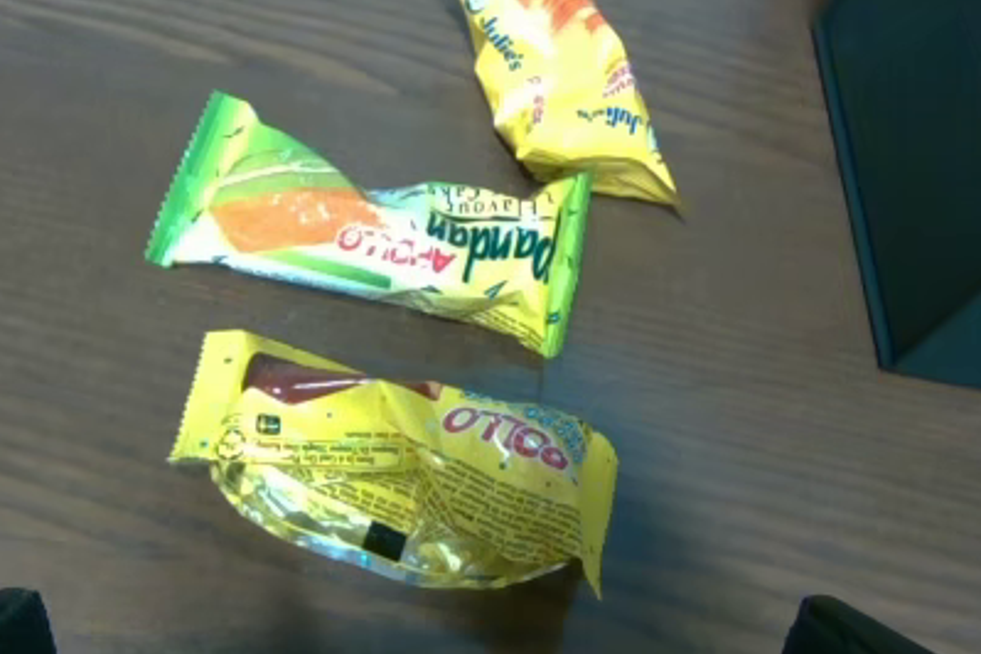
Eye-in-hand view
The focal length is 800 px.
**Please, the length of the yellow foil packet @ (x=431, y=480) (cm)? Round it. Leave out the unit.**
10

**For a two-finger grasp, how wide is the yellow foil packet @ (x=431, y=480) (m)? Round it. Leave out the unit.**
0.05

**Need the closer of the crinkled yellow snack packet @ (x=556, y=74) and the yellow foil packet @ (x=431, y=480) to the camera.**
yellow foil packet

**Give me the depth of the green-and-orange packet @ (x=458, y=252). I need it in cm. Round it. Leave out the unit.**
22

